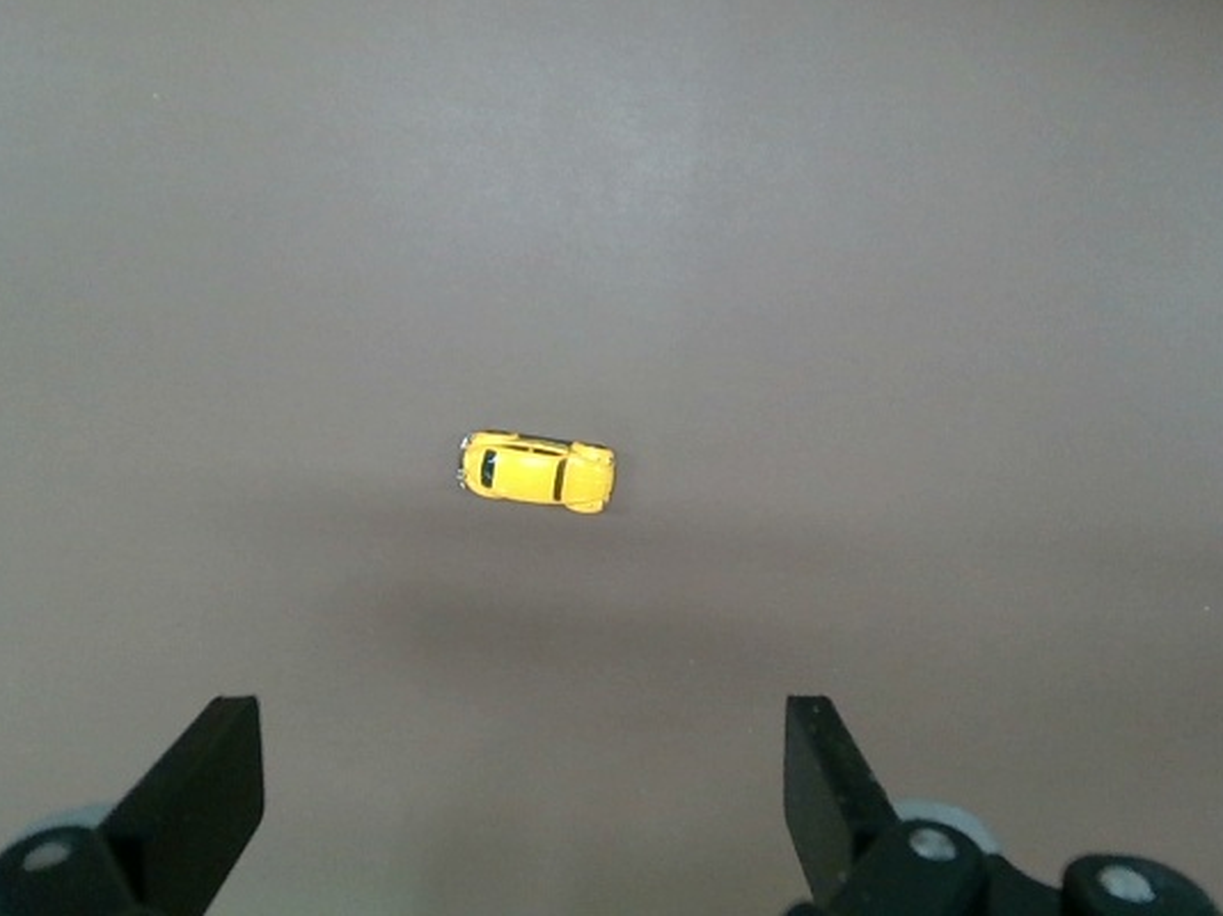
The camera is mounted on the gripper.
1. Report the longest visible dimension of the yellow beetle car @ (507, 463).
approximately 10.6 cm
